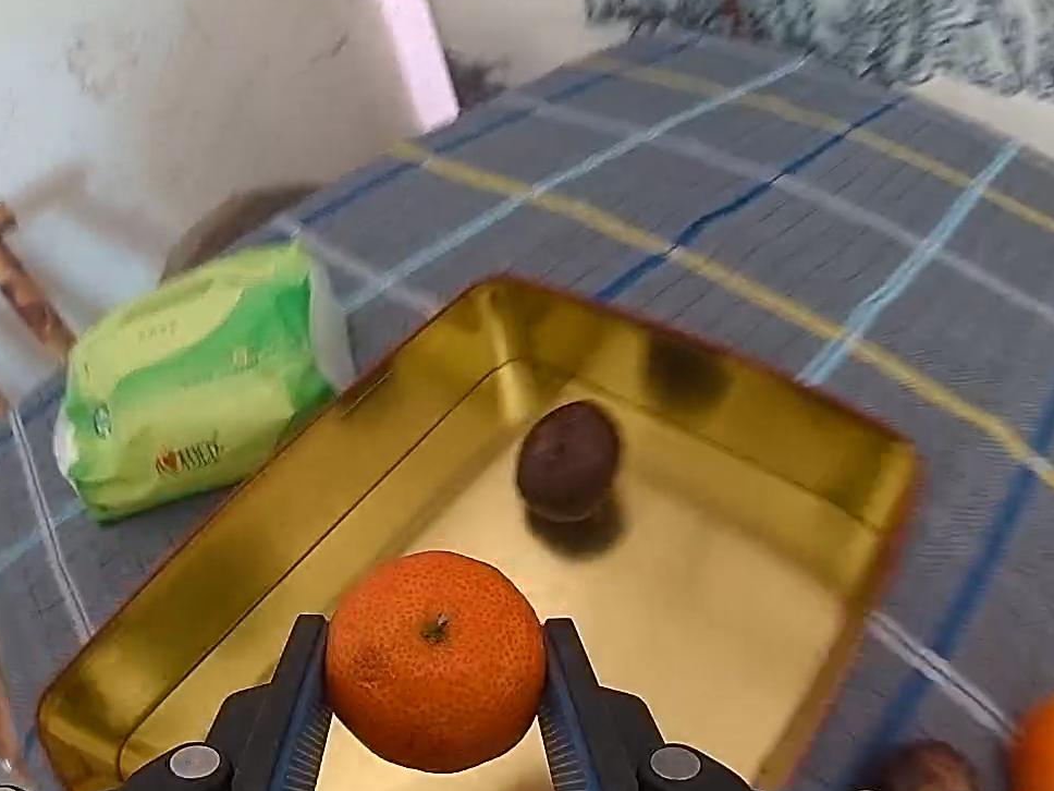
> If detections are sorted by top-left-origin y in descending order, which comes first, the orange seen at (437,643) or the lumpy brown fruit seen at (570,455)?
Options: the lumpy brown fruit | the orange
the orange
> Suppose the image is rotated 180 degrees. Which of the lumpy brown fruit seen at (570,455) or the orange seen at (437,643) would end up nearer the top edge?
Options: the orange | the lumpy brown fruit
the orange
